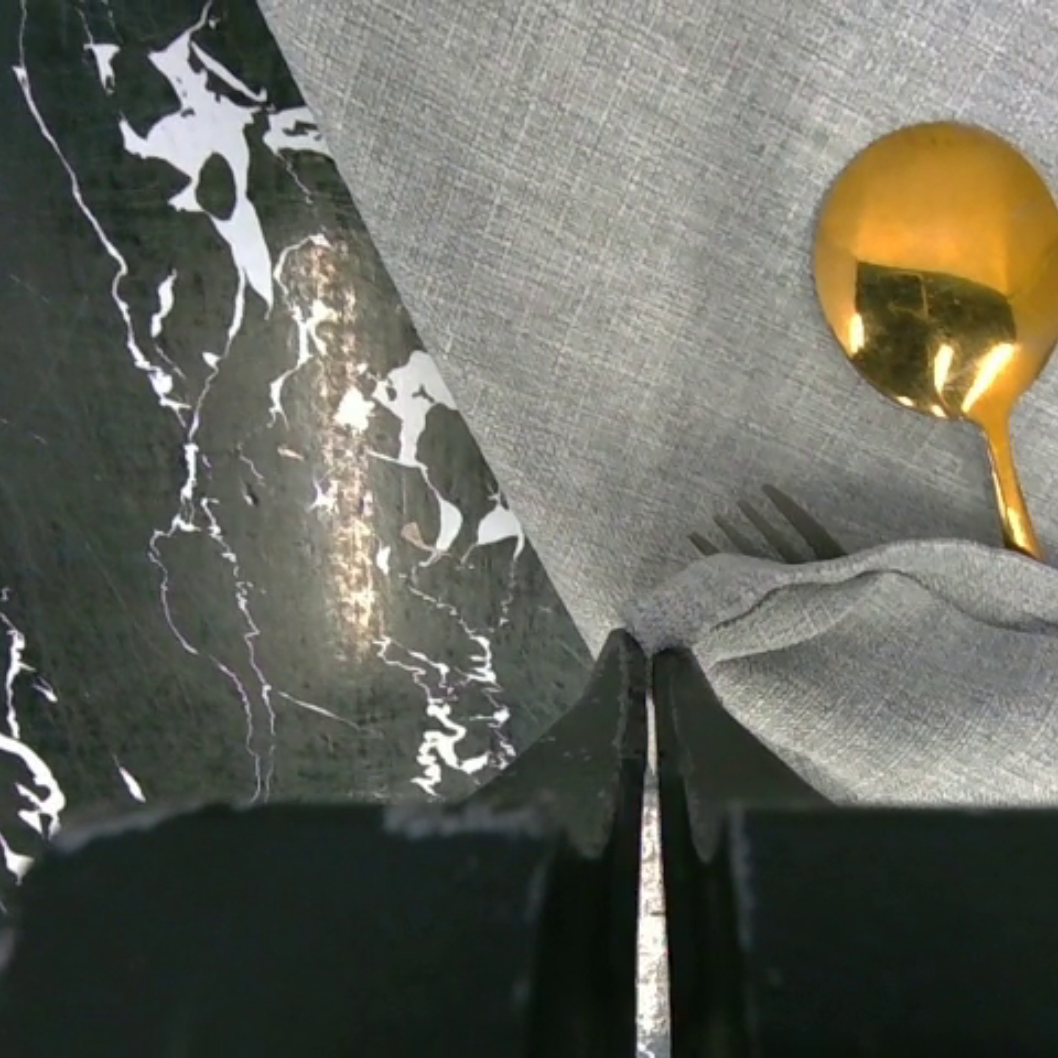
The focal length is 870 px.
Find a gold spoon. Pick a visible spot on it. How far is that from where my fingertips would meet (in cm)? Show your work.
Where the fingertips would meet: at (650, 651), depth ≈ 14.9 cm
Gold spoon: at (940, 241), depth ≈ 14.1 cm
Ahead = object depth - fingertip depth = 14.1 - 14.9 = -0.8 cm
Right of the fingertips ≈ 4.8 cm
Down from the fingertips ≈ -6.8 cm
Total distance = √(ahead² + right² + down²) = √((-0.8)² + 4.8² + (-6.8)²) = 8.4 cm
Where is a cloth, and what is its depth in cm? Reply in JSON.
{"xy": [587, 177], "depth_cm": 13.7}
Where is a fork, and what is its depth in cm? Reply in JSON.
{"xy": [816, 538], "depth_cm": 16.7}
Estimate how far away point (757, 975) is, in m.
0.03
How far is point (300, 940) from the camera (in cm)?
3.1
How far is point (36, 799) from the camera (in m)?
0.19
